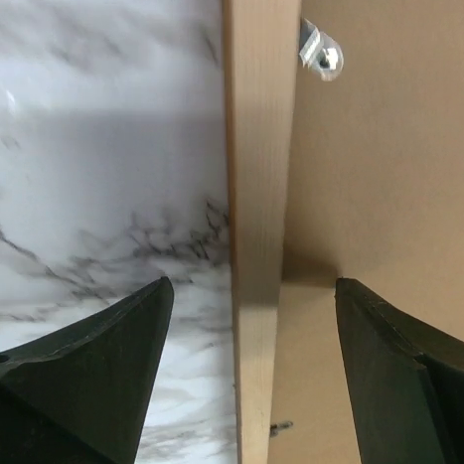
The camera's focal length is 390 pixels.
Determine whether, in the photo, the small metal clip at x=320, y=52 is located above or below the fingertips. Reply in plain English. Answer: In the photo, the small metal clip at x=320, y=52 is above the fingertips.
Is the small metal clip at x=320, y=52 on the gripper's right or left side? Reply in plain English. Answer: Right, I think.
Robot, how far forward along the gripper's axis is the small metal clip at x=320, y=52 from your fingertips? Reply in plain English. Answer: Still 30 mm.
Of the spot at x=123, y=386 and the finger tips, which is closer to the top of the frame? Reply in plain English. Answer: The finger tips are nearer the top of the frame than the spot at x=123, y=386.
